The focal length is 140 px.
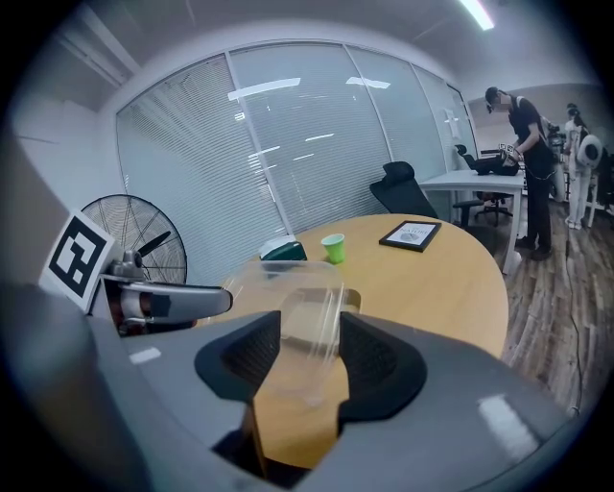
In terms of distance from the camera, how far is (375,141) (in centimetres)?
103.6

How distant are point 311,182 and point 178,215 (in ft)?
3.15

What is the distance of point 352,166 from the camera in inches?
40.96

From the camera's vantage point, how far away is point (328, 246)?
429 mm

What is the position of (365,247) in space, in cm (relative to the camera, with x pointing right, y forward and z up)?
(19.6, 48.3, -1.4)

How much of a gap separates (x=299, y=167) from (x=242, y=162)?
1.288ft

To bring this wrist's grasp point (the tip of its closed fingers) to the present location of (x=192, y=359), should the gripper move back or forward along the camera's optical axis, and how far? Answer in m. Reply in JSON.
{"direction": "back", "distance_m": 0.073}

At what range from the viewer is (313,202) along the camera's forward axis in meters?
1.03

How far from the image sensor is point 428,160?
1.23 metres

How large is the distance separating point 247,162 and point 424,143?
1827mm

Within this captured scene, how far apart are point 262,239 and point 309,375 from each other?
91.5cm

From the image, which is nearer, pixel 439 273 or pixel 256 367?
pixel 256 367

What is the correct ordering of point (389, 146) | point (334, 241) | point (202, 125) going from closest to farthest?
point (334, 241) < point (202, 125) < point (389, 146)

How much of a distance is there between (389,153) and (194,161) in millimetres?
1565

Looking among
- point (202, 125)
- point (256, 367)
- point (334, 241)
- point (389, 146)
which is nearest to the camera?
point (256, 367)

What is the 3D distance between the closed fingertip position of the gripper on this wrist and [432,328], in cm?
22.1

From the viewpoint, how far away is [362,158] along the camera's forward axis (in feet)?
3.42

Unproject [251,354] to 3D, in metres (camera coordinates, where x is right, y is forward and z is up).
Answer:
(-0.031, 0.065, -0.060)

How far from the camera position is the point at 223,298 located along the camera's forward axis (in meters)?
0.13

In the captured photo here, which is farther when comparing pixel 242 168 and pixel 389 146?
pixel 389 146

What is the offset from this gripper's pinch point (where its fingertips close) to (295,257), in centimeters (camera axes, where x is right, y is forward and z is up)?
(-4.1, 41.0, 0.5)

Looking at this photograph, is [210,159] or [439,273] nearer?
[439,273]

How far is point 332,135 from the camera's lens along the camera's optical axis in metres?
0.94

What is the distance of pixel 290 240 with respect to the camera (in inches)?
21.43

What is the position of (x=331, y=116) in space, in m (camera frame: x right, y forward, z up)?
(0.176, 0.901, 0.975)

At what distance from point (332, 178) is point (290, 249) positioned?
2.516 feet

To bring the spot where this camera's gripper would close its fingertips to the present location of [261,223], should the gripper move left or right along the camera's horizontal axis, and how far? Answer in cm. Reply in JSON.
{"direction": "left", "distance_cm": 31.9}
